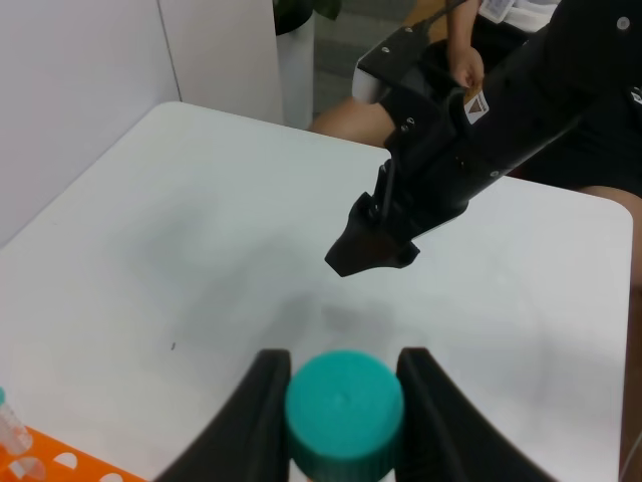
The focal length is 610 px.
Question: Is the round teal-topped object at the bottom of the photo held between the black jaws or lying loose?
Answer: It is held between the black jaws.

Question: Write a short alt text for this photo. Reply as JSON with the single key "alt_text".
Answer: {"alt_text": "Black gripper jaws holding a teal-topped object over a white table, with another black gripper-like tool across from it"}

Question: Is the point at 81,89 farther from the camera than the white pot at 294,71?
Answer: no

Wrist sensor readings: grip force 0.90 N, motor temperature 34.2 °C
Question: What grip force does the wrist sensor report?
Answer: The reported grip force is 0.90 N.

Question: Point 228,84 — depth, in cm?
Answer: 93.7 centimetres

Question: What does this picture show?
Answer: Black jaws hold a round teal-topped object above a white table, with an orange item with white spots at the lower left, a second black gripper-like tool at the upper right, and part of a person in the background.

